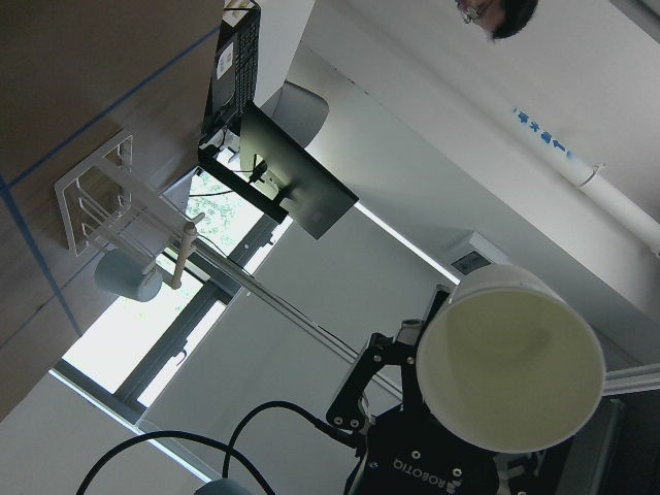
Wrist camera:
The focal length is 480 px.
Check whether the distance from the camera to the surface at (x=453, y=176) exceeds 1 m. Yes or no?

yes

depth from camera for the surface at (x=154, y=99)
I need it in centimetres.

71.2 cm

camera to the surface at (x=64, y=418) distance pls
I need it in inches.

81.7 in

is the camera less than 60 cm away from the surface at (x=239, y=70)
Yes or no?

no

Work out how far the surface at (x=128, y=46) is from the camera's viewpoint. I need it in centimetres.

56.5 cm

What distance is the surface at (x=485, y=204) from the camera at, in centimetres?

245.8 cm

